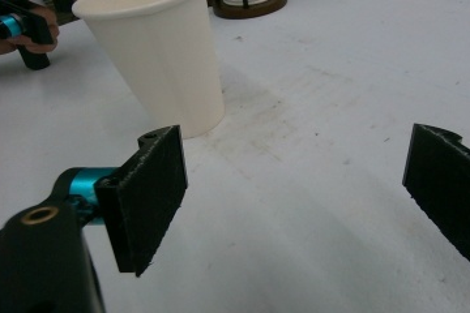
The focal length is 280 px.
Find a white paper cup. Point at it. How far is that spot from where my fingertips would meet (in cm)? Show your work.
Where the fingertips would meet: pixel (295, 172), depth ≈ 11.2 cm
White paper cup: pixel (152, 33), depth ≈ 14.4 cm
Ahead = object depth − fingertip depth = 14.4 − 11.2 = 3.2 cm
Right of the fingertips ≈ -7.0 cm
Down from the fingertips ≈ -6.9 cm
Total distance = √(ahead² + right² + down²) = √(3.2² + (-7.0)² + (-6.9)²) = 10.3 cm
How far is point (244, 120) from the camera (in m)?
0.210
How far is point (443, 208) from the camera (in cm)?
8.8
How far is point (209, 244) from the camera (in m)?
0.140
